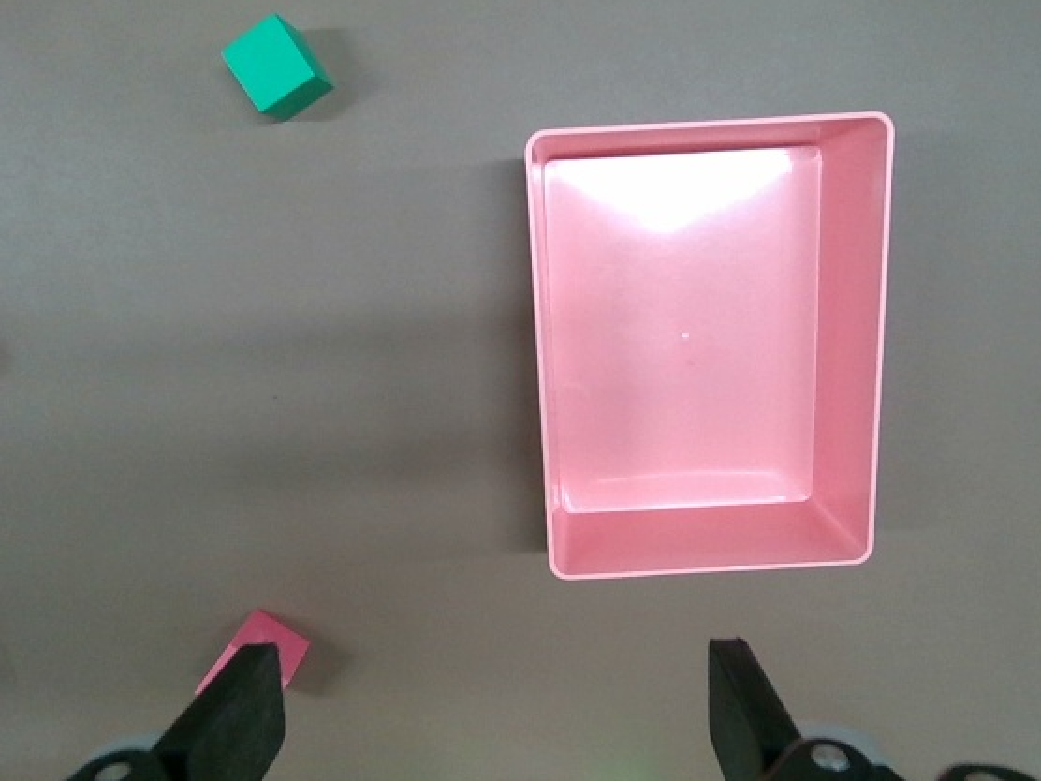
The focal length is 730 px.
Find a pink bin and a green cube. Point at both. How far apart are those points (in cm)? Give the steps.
Pink bin: at (712, 253), depth ≈ 58.4 cm
Green cube: at (270, 60), depth ≈ 50.4 cm
Difference in the image plane ≈ 34.9 cm
Depth difference = 58.4 − 50.4 = 8.0 cm
Straight-line distance = √(difference in the image plane² + depth difference²) = √(34.9² + 8.0²) = 35.8 cm
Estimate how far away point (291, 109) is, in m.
0.546
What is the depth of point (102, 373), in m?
0.613
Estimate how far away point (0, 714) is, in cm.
69.4
